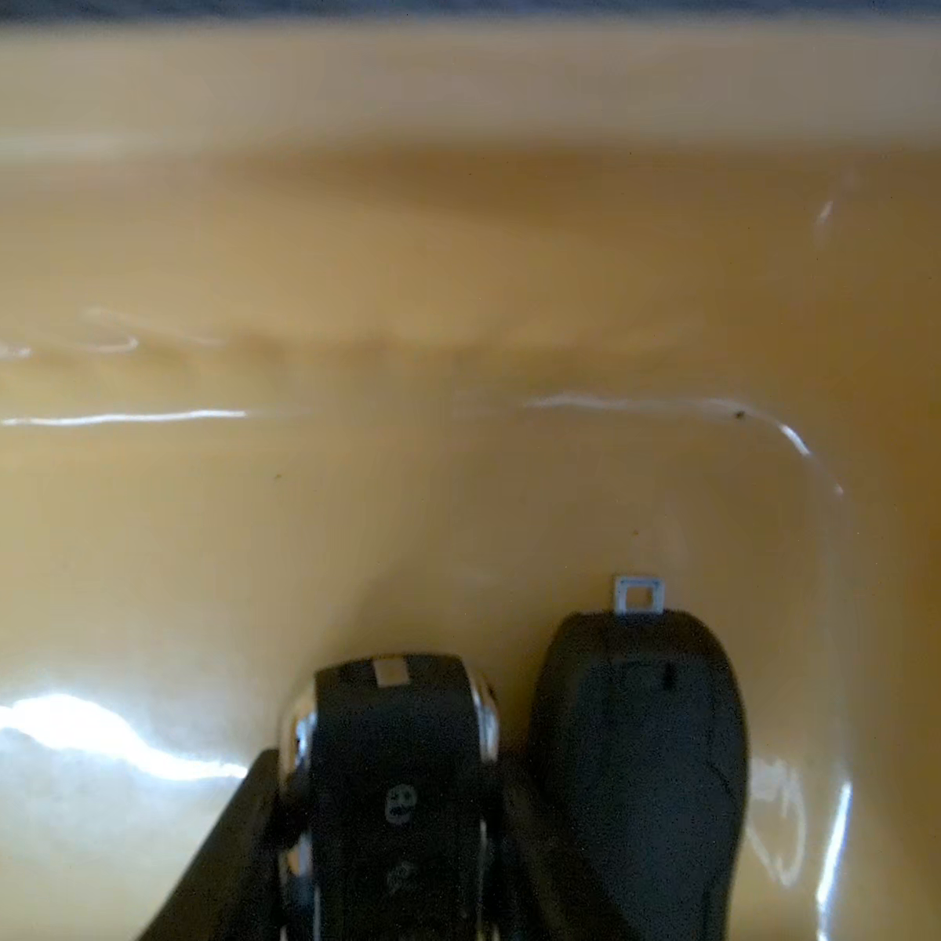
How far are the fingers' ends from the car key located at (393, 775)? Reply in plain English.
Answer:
The distance from the fingertips to the car key located at (393, 775) is 2.2 centimeters.
